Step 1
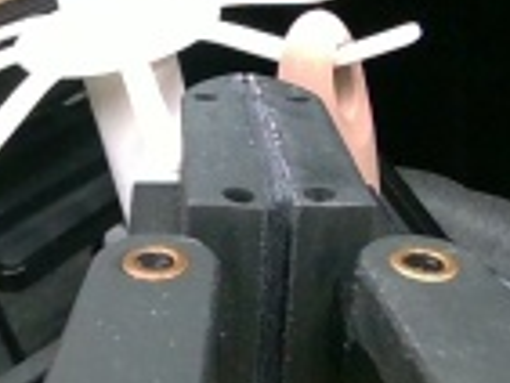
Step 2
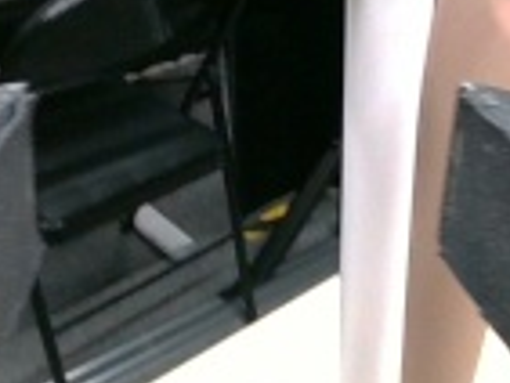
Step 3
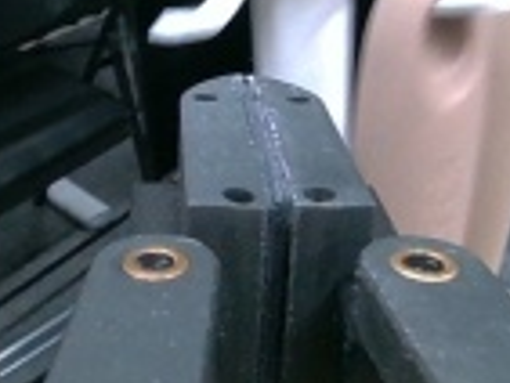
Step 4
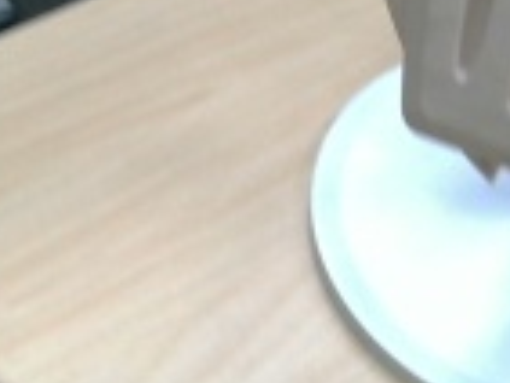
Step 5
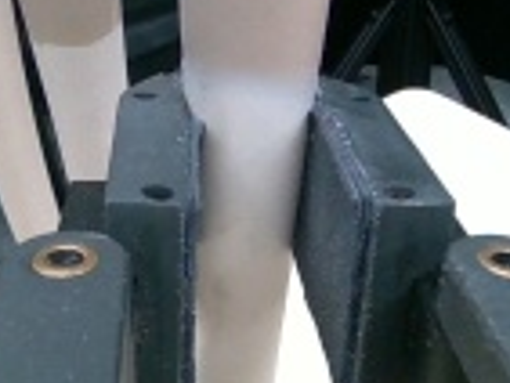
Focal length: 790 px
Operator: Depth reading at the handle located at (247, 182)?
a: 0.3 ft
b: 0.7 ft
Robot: a: 0.3 ft
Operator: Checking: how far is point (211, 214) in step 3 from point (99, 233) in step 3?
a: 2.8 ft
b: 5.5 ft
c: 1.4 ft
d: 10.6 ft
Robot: b: 5.5 ft
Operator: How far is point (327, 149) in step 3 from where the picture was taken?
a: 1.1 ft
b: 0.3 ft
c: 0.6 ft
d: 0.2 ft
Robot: b: 0.3 ft
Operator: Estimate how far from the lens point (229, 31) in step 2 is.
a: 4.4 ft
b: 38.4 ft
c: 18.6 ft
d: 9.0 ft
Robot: a: 4.4 ft
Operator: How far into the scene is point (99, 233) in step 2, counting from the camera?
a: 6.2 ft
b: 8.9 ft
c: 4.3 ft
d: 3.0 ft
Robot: a: 6.2 ft
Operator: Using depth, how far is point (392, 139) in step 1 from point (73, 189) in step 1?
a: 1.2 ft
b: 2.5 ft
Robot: b: 2.5 ft
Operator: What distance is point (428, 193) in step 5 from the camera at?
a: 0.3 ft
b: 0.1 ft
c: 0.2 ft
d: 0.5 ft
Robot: a: 0.3 ft
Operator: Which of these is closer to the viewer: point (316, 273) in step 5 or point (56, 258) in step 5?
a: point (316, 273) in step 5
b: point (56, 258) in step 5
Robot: b: point (56, 258) in step 5
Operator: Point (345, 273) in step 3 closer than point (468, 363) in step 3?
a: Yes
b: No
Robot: b: No
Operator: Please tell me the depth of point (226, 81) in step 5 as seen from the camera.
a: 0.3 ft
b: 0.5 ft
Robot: a: 0.3 ft
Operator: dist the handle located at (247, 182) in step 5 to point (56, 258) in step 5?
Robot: 0.1 ft
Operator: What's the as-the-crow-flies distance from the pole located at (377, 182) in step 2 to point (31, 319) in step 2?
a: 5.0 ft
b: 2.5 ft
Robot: a: 5.0 ft
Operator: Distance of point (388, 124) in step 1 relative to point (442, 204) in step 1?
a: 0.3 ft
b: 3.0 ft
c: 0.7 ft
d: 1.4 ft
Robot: c: 0.7 ft
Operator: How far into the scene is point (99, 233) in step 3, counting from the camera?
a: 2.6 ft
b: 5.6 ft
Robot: b: 5.6 ft
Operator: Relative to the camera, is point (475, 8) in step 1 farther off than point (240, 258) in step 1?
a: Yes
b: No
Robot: a: Yes
